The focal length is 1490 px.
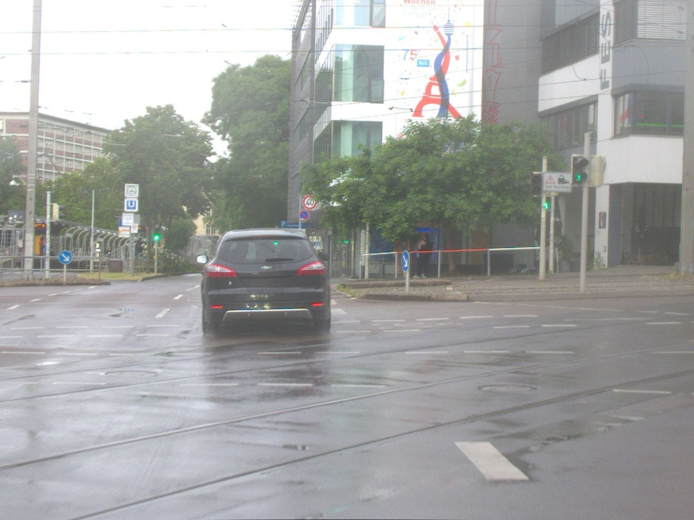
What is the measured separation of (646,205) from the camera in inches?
2300

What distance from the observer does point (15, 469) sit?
370 inches

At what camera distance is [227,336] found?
791 inches

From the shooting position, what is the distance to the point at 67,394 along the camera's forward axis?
13445 millimetres

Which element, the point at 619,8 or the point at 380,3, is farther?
the point at 380,3

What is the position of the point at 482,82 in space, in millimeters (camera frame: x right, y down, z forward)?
(5568, -7204, 60946)

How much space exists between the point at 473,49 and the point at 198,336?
4307cm

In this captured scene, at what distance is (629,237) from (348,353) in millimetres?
34662

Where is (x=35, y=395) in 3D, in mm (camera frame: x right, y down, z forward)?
(-2773, 1198, 13193)

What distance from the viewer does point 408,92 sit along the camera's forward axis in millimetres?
60770

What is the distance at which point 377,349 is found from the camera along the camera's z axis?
17919 mm

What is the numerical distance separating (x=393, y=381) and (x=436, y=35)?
4769cm

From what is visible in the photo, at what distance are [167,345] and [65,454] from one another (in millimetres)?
8659

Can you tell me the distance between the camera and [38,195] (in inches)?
2134

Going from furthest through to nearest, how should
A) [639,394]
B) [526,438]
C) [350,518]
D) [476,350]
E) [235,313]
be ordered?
[235,313] > [476,350] > [639,394] > [526,438] > [350,518]

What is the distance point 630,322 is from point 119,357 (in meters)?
8.04

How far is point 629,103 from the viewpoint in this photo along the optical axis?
166 ft

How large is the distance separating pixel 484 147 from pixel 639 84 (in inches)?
259

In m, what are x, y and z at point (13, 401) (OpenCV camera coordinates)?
(-2.91, 1.23, 12.93)

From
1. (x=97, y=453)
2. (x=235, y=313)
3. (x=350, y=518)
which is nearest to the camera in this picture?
(x=350, y=518)

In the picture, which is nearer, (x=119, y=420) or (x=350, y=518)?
(x=350, y=518)

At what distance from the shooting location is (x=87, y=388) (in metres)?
13.8

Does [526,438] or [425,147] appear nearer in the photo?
[526,438]
